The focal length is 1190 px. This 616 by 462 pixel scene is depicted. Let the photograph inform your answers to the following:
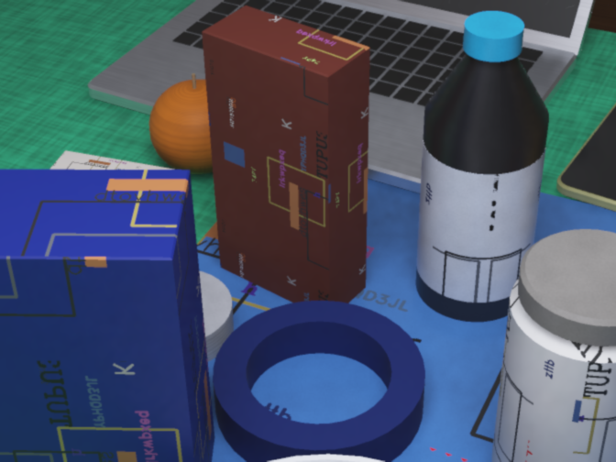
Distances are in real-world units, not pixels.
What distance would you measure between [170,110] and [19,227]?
302mm

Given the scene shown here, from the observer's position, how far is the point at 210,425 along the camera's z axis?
1.958 feet

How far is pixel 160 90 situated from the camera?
0.874 metres

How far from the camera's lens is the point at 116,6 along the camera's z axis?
100.8 centimetres

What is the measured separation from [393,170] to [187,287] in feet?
1.001

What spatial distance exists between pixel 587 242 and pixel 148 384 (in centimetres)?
20.3

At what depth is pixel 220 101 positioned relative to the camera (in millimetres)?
648

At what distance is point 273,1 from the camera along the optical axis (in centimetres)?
98.3

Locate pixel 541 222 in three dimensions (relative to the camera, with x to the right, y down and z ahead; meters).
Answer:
(0.148, -0.006, 0.759)

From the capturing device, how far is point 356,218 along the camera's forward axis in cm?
66.8

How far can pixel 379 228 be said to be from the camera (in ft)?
2.483

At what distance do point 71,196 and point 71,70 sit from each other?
1.469 feet

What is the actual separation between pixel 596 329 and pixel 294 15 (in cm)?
53.1

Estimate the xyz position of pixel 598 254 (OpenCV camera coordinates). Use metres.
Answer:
(0.127, 0.010, 0.526)

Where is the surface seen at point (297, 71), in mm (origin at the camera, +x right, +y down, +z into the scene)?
(-5, -80, 600)

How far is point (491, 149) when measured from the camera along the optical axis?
24.15 inches

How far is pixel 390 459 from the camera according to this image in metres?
0.602
